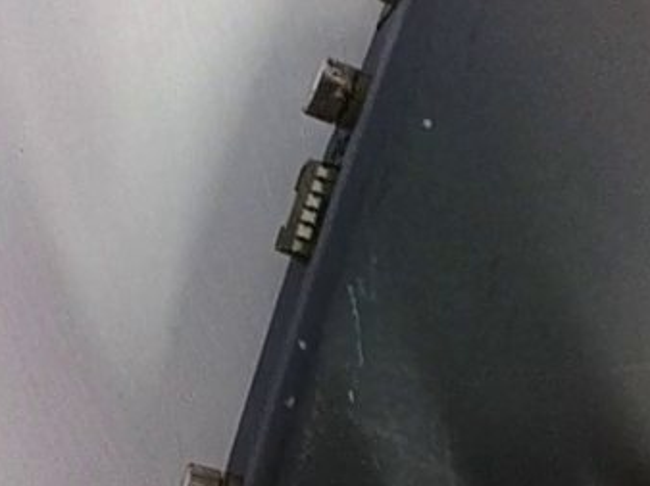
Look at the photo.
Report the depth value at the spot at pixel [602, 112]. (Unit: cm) approximately 9 cm
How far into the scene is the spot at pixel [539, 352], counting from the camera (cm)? approximately 8 cm
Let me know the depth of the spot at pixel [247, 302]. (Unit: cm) approximately 12 cm
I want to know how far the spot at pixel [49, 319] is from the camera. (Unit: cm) approximately 11 cm
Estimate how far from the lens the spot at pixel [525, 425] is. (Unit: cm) approximately 8 cm
